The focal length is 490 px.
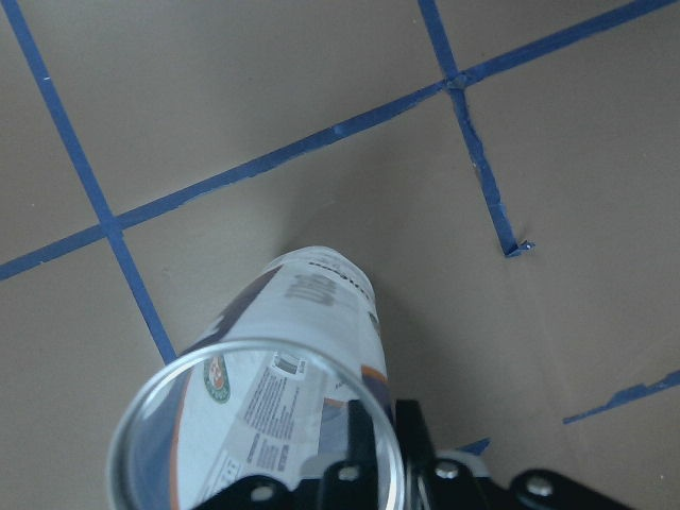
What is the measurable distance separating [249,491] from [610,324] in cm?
29.8

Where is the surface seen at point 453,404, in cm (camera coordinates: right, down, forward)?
(7.5, 10.4, 34.1)

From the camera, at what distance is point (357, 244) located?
0.325 metres

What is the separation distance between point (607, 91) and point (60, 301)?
38.5 centimetres

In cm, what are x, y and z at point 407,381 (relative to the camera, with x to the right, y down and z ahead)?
(4.3, 8.8, 33.9)

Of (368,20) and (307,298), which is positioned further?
(368,20)

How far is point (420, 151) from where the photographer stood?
314 mm

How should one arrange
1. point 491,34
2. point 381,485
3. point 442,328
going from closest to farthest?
point 381,485 < point 491,34 < point 442,328

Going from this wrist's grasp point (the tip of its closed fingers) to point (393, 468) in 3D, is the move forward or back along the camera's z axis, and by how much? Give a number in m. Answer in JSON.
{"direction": "back", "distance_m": 0.027}

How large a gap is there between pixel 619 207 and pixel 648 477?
19.3cm

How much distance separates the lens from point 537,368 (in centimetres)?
33.4

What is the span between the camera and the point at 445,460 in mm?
116

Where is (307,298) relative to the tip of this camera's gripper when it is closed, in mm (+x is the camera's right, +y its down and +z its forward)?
(-27, -41, 39)

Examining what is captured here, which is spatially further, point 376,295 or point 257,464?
point 376,295

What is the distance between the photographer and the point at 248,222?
0.325 meters

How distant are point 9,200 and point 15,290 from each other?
0.205ft

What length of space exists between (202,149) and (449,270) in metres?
0.180

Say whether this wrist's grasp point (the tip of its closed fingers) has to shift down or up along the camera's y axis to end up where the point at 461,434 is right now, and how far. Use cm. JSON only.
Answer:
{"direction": "down", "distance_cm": 6.7}

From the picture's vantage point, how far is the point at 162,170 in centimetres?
32.1

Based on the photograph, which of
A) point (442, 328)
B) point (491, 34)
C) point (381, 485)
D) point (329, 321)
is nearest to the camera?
point (381, 485)

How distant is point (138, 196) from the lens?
0.325m

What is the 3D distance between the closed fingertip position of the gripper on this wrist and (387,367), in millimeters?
180

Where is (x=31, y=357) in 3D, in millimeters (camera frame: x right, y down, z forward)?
(-222, 73, 347)

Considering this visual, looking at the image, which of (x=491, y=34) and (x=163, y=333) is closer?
(x=491, y=34)

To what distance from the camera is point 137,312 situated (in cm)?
33.8

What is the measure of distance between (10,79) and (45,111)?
0.030 meters

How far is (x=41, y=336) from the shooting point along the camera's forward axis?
34.4 cm
